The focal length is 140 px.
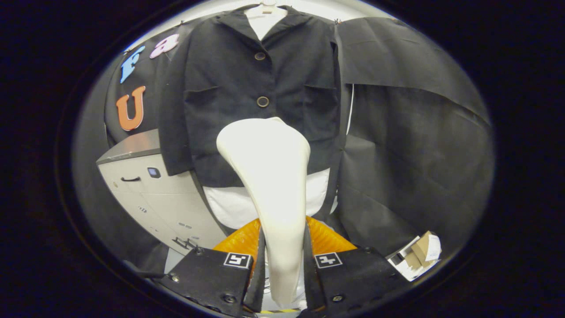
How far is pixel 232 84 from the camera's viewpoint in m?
0.203

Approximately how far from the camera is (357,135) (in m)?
0.825

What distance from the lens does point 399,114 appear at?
50.8 centimetres

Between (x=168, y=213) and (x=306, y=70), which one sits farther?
(x=168, y=213)

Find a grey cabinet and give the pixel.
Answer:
[145, 185]

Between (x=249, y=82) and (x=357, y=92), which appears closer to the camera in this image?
(x=249, y=82)

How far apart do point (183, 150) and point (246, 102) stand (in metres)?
0.165

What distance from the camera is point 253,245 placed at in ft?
0.294

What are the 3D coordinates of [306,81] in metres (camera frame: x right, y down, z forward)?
(0.043, -0.194, 0.244)

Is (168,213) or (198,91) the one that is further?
(168,213)

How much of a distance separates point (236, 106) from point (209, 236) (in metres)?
0.570

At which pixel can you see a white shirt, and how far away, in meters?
(233, 202), 0.302 meters

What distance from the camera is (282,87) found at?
0.776 feet

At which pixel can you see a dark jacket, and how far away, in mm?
[229, 88], 204 mm

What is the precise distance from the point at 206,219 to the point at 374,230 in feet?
3.113

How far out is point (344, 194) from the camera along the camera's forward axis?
0.930m

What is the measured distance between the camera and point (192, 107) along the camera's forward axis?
0.196m

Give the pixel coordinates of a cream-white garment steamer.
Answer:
(269, 176)

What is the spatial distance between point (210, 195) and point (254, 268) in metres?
0.277

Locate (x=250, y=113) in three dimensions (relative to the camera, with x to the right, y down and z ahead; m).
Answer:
(-0.063, -0.103, 0.234)

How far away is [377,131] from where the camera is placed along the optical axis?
67.5 cm
